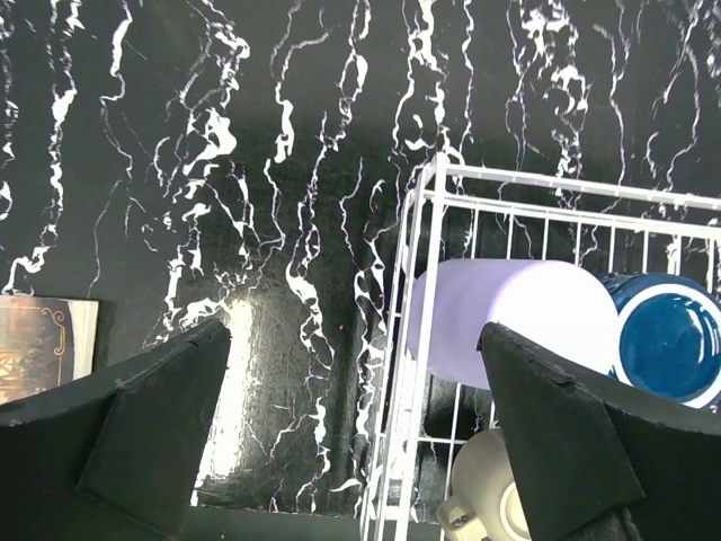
Since the blue mug at 665,344 won't move, the beige mug at 484,496 must go to the right in the image to meet it.
Sliding the blue mug at 665,344 over to the beige mug at 484,496 would move it in the image in this vertical direction: down.
